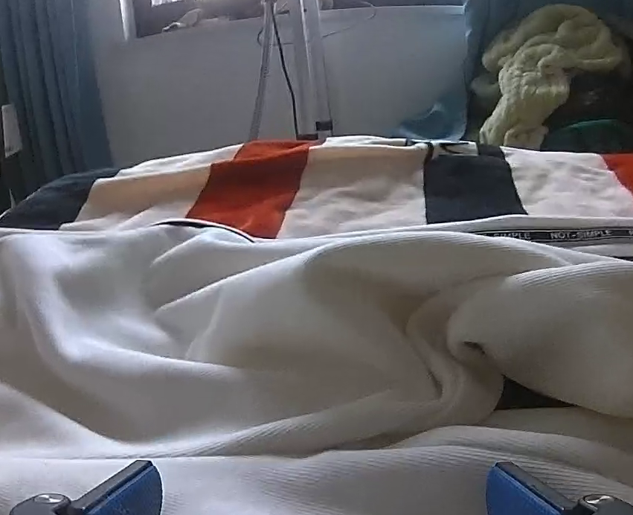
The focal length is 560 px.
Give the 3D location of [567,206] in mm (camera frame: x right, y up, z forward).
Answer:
(228, 52, 473)

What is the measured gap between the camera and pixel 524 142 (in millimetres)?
1203

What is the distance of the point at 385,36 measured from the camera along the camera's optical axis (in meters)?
1.61

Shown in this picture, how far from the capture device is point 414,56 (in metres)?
1.62

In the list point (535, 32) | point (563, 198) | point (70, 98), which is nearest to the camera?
point (563, 198)

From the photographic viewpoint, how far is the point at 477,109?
4.689ft

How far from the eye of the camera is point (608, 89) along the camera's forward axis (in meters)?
1.17

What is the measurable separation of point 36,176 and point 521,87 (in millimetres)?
1520

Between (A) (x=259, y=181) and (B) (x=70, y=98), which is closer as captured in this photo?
(A) (x=259, y=181)

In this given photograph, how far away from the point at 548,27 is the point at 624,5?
0.36 metres

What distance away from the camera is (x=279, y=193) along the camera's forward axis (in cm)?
50.9

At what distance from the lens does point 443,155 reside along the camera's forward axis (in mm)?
582

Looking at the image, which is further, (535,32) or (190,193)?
(535,32)

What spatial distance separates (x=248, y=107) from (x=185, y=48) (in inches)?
11.67

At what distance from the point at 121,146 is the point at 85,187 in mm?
1377

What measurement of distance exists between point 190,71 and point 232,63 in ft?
0.47

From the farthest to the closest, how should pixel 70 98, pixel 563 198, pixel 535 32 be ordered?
pixel 70 98 > pixel 535 32 > pixel 563 198

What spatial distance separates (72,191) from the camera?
53.8 cm

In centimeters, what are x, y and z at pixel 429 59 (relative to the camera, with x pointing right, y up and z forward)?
(33.9, 61.2, 161.3)

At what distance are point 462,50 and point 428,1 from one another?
0.21m

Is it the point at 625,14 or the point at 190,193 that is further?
the point at 625,14

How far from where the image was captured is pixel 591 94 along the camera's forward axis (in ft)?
3.84

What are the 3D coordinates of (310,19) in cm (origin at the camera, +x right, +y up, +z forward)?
(-1.9, 71.1, 155.6)
